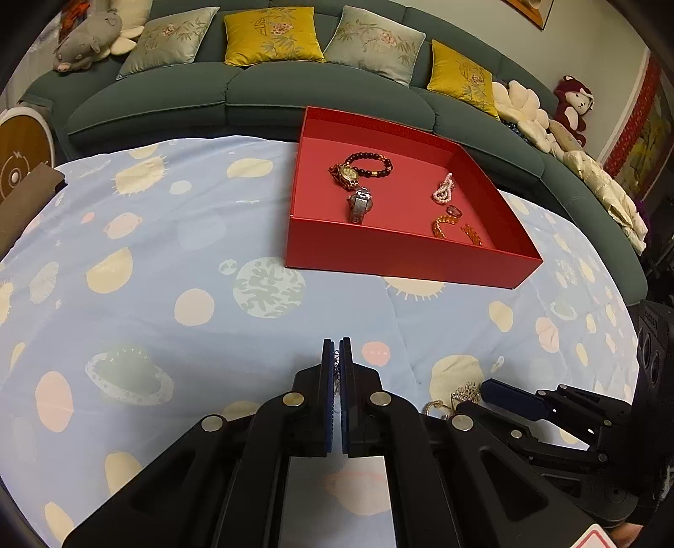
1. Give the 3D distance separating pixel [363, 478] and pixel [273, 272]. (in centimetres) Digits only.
15.1
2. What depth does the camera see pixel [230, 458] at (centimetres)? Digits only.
6.1
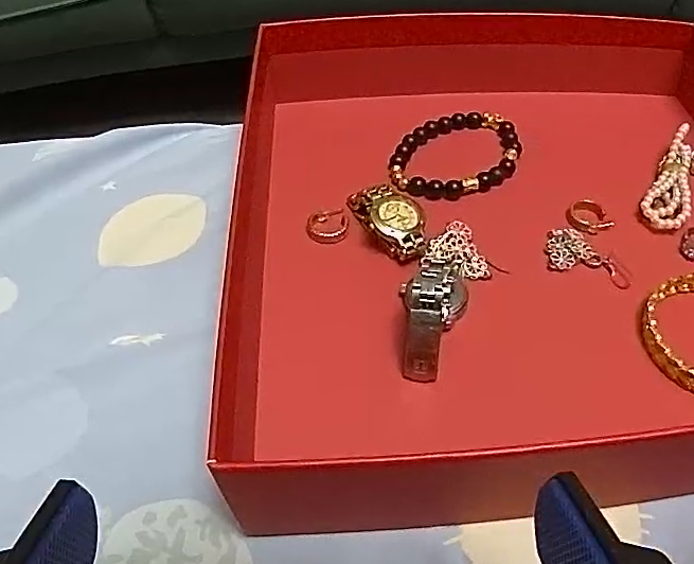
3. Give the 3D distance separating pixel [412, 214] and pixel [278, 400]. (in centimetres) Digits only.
9.3
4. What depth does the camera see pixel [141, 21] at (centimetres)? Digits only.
78.7
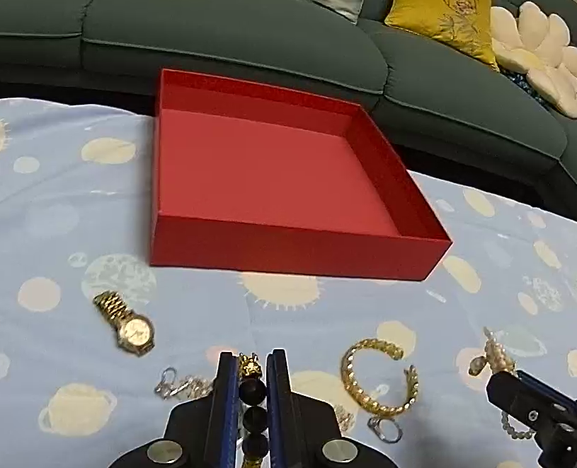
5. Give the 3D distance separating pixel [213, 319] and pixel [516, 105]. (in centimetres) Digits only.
120.5
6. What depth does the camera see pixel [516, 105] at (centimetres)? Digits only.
113.8
